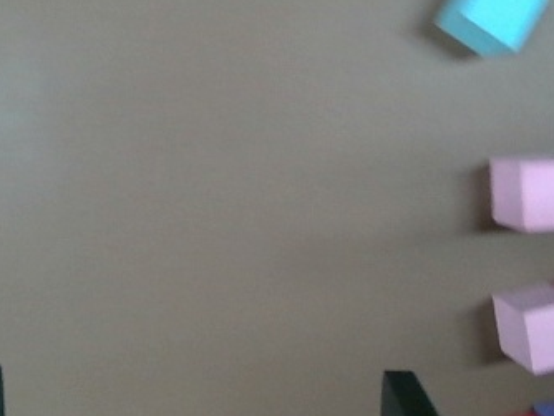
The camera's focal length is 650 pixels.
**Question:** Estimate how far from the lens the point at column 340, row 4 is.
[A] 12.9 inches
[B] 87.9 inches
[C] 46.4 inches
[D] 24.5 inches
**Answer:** D

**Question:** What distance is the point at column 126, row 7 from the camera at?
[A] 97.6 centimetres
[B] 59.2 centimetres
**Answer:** B

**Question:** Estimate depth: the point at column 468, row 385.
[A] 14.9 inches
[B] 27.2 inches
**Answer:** B

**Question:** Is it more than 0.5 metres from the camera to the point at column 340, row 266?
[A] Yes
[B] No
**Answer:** A

